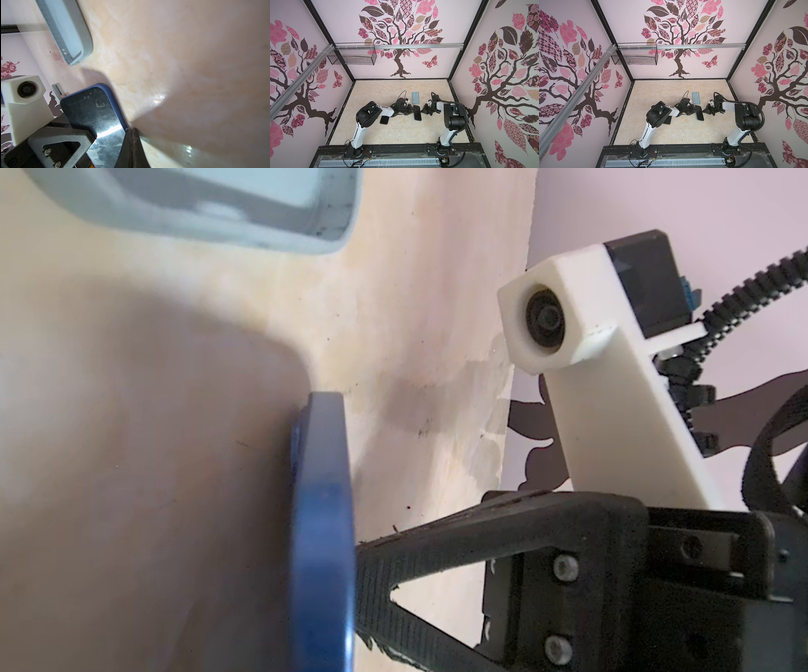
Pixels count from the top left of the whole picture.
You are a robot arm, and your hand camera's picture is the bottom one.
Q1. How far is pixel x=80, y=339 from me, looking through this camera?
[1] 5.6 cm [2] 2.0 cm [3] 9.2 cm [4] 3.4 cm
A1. 1

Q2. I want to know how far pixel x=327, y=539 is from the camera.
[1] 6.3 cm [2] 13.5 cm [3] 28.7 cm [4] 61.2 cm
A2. 1

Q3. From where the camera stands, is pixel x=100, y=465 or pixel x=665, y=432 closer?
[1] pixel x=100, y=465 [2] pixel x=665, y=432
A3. 1

